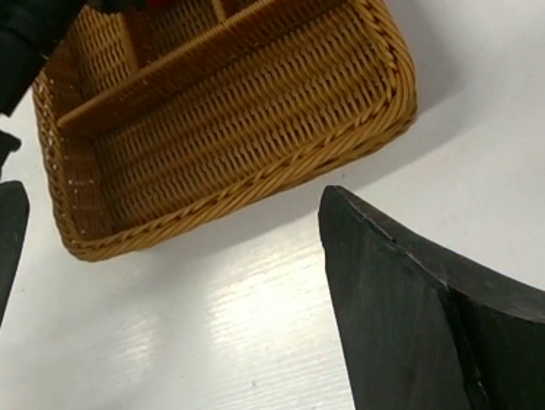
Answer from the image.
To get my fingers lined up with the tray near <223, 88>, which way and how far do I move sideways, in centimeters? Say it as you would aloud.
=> Right by three centimetres
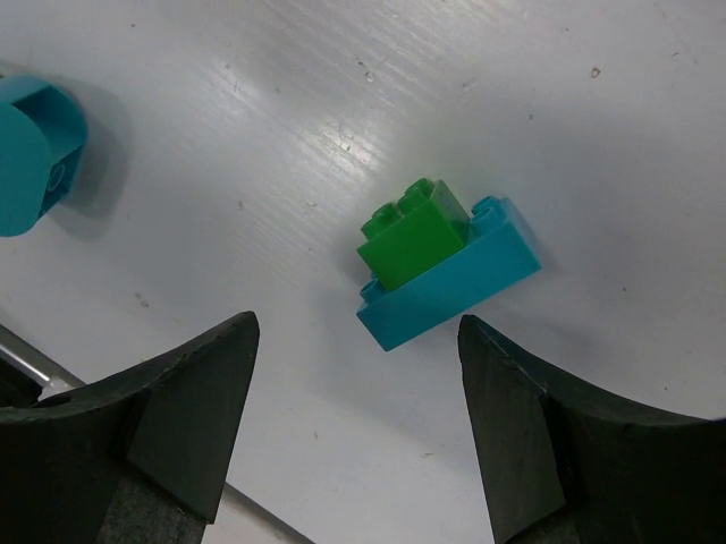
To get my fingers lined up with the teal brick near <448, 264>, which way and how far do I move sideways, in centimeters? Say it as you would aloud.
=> Right by three centimetres
